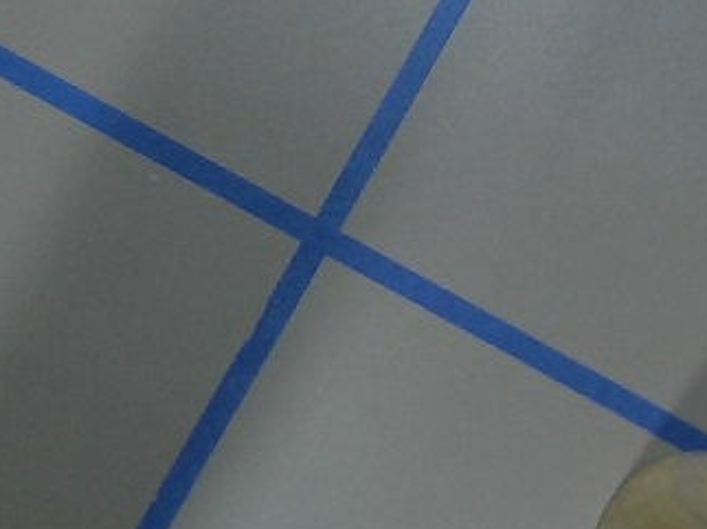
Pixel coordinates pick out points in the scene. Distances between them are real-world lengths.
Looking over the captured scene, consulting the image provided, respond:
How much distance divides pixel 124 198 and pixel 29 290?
0.151 ft

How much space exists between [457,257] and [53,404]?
152 millimetres

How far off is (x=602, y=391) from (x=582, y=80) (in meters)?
0.117

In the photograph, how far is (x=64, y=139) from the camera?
1.241 feet

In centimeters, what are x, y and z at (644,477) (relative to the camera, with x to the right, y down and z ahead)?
(10.4, 7.7, 35.5)

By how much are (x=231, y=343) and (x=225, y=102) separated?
88 mm

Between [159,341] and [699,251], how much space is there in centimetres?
20.0

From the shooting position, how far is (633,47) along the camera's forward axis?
37.3cm

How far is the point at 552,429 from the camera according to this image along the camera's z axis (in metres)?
0.367

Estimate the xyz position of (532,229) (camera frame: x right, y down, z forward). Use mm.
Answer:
(66, -13, 371)

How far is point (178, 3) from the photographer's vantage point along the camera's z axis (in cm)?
37.9

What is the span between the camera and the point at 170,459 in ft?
1.219

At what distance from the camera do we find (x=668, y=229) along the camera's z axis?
369 millimetres

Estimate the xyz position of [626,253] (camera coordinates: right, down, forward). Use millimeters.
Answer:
(101, -4, 369)

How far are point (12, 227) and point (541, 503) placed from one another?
21.4 centimetres

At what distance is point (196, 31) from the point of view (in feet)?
1.242

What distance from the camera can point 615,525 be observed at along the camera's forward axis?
0.345 metres

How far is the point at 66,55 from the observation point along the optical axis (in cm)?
38.0
